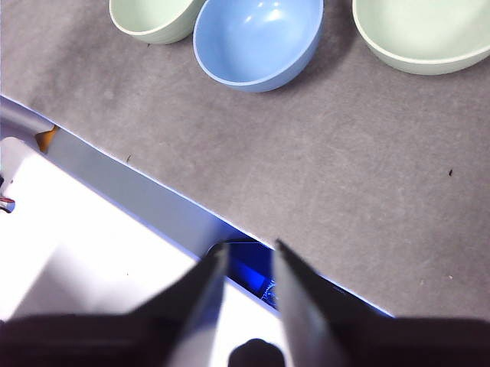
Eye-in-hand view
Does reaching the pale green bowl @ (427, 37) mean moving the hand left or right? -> right
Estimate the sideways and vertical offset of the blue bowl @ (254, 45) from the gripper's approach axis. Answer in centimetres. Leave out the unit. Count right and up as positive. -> (+0.5, +7.5)
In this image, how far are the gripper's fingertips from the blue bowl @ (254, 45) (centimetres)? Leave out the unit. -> 31.5
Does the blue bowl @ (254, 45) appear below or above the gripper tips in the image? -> above
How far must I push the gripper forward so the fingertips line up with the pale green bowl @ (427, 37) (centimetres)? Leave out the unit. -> 23.4
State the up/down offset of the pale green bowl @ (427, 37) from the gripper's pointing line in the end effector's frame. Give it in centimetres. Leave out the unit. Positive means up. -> +8.1
